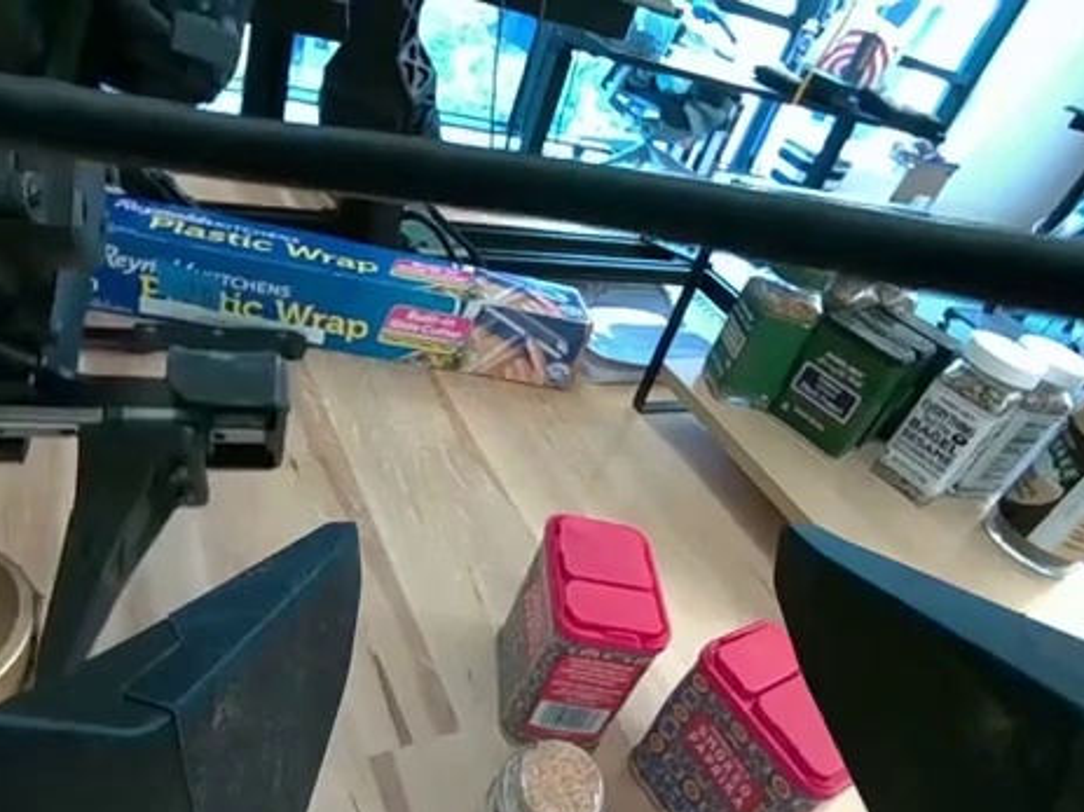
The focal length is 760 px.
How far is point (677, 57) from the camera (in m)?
2.399
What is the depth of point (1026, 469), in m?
0.472
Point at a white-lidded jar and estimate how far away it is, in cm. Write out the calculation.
Pixel: (1045, 406)
Edges: (996, 492), (1062, 344)
Size in pixels = √((1062 − 996)² + (492 − 344)²) = 162 px
Physical size ≈ 10.2 cm
Distance from the camera = focal length × physical size ÷ size in pixels = 760 × 10.2 ÷ 162 = 47.9 cm
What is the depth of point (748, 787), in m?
0.280
